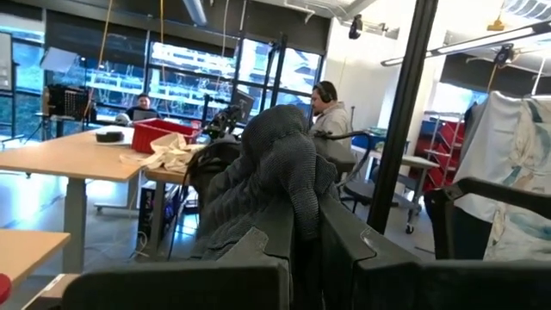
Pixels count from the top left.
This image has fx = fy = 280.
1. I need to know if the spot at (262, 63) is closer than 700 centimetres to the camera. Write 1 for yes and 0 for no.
1
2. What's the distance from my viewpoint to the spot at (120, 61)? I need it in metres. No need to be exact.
3.43 metres
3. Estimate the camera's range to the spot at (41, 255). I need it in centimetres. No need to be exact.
76 centimetres
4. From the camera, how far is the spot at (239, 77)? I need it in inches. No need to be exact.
145 inches
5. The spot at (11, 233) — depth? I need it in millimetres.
808 millimetres
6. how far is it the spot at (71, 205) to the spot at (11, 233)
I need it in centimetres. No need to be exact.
73 centimetres
